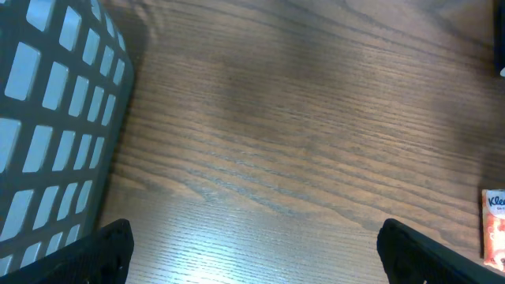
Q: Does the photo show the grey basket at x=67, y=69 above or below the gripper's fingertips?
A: Above
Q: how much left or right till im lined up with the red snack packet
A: 9.3 inches right
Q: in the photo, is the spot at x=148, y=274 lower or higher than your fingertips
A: Lower
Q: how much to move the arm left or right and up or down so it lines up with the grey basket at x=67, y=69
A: 4.3 inches left, 1.8 inches up
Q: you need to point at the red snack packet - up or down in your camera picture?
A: Down
